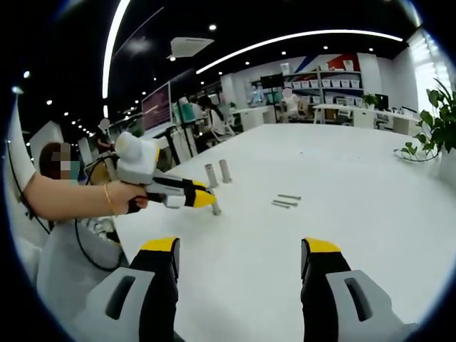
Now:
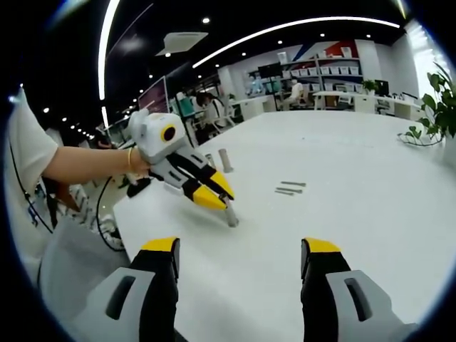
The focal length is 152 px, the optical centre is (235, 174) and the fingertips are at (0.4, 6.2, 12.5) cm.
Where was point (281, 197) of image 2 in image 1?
[278, 209]
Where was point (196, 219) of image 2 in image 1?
[195, 225]
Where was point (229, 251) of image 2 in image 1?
[227, 258]
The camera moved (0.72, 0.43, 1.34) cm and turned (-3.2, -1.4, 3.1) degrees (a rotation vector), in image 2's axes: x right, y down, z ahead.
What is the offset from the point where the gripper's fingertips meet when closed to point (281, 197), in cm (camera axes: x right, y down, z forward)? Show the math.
Same point in image 1: (278, 209)
Lens distortion: small
Without the rotation = (278, 209) rotated by (3.2, 1.4, -3.1) degrees = (283, 198)
Parallax in x = 283 - 281 = 2 px, too small to triangulate
Estimated depth ≈ 26.8 cm
Right of the camera ≈ 8.5 cm
Down from the camera ≈ 4.3 cm
From the fingertips = (right, down, depth) - fingertips = (8.5, 4.3, 26.8) - (0.4, 6.2, 12.5) = (8.1, -1.9, 14.3) cm
If I closed now, would that point be between the fingertips? no
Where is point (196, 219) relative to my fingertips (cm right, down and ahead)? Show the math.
Same point in image 1: (195, 225)
Lens distortion: small
Without the rotation = (195, 225) rotated by (3.2, 1.4, -3.1) degrees = (202, 217)
Parallax in x = 202 - 196 = 6 px, too small to triangulate
Estimated depth ≈ 27.4 cm
Right of the camera ≈ -7.5 cm
Down from the camera ≈ 8.8 cm
From the fingertips = (right, down, depth) - fingertips = (-7.5, 8.8, 27.4) - (0.4, 6.2, 12.5) = (-7.9, 2.6, 14.9) cm
If I closed now, would that point be between the fingertips? no
